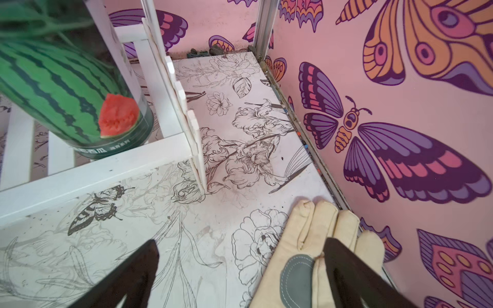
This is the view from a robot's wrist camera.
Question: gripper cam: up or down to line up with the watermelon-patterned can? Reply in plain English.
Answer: To aim directly at the watermelon-patterned can, the end effector must shift, in its own camera frame, up.

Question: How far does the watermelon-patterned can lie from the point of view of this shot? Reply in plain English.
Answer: The camera is separated from the watermelon-patterned can by 9 cm.

